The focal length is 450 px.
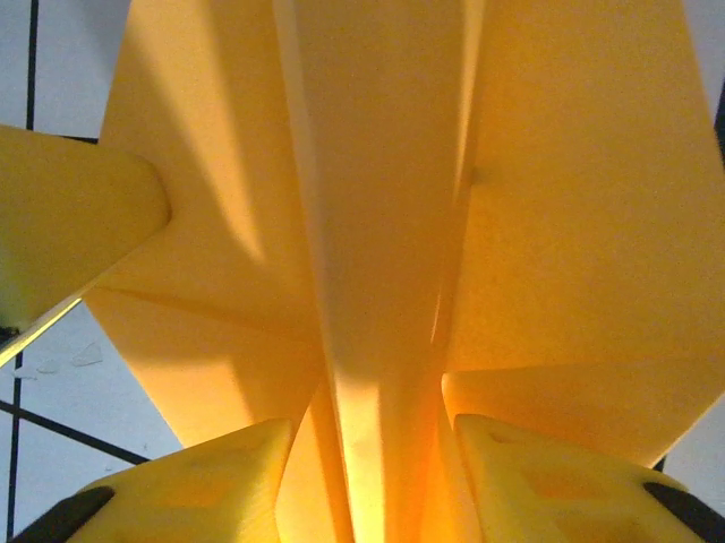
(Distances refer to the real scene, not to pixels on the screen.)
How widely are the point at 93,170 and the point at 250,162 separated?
30 millimetres

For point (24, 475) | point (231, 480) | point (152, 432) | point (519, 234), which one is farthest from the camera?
point (24, 475)

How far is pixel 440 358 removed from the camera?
0.301 ft

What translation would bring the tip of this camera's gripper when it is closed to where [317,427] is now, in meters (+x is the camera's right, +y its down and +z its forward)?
(-0.011, -0.003, 0.001)

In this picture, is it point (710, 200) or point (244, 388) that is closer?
point (710, 200)

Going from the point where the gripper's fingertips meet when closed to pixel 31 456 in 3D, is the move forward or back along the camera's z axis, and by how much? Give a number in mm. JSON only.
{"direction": "forward", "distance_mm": 72}

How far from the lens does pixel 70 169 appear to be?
0.08 metres

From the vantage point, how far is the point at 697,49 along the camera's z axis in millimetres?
86

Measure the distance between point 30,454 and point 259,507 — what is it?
14.8 centimetres

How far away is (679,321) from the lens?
0.263ft

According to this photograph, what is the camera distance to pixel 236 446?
0.08 meters

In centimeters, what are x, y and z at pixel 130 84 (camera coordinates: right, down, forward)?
(-5.3, -4.4, 10.2)

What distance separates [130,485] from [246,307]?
0.143 feet

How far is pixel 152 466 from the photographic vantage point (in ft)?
0.23

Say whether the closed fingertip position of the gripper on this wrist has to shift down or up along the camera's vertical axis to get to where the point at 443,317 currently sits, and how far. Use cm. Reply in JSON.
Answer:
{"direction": "up", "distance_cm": 2.6}

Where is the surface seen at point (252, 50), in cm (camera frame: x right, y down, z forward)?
(-2.3, -4.8, 9.4)

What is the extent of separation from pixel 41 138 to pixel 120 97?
0.03 metres

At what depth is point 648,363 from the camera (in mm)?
81

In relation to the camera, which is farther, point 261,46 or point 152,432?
point 152,432

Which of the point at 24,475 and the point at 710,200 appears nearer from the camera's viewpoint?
the point at 710,200

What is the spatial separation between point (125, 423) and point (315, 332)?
0.09 m

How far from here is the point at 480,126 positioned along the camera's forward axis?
0.289ft

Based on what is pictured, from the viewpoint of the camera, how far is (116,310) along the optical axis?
4.21 inches

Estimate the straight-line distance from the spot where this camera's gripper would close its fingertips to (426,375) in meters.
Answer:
0.02

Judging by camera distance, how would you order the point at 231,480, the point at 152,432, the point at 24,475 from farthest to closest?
the point at 24,475 → the point at 152,432 → the point at 231,480

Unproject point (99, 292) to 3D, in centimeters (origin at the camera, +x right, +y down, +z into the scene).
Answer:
(-6.3, 0.4, 10.7)

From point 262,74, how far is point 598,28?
6.6cm
